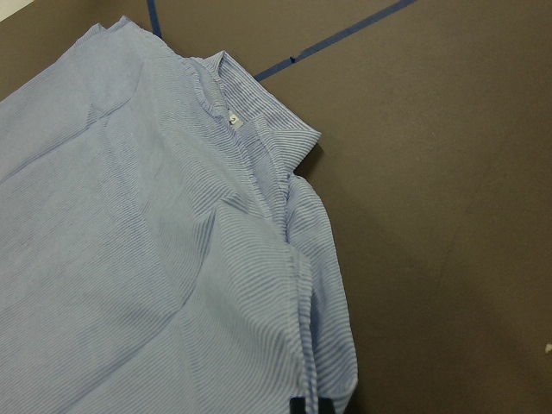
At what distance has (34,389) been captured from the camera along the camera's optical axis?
28.4cm

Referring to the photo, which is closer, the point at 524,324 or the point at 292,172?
the point at 524,324

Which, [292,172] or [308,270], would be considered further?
[292,172]

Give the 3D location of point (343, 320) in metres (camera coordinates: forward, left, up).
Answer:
(0.216, -0.036, -0.062)

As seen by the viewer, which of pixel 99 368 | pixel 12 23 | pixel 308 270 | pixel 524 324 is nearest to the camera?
pixel 308 270

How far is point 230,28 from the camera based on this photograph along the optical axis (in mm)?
429

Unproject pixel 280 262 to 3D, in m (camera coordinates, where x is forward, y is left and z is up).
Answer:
(0.206, -0.002, -0.029)

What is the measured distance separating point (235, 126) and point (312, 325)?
7.15 inches

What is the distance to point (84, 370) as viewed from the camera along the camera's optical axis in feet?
0.908

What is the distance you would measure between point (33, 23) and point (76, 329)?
0.520 metres

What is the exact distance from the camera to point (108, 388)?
264 millimetres

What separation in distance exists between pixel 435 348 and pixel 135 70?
360mm

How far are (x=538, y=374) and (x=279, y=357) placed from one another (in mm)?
145

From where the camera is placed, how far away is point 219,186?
0.918 feet

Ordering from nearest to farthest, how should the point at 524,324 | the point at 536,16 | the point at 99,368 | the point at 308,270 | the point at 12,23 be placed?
the point at 308,270 < the point at 524,324 < the point at 99,368 < the point at 536,16 < the point at 12,23

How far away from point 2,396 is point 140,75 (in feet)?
0.965

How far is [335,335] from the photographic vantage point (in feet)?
0.694

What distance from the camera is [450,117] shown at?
295 mm

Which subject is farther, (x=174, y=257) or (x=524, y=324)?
(x=174, y=257)

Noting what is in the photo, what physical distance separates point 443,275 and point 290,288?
114 millimetres

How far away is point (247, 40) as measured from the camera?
16.18 inches

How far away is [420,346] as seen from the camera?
23.8cm

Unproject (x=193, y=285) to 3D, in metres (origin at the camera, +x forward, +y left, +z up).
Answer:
(0.270, 0.057, -0.054)
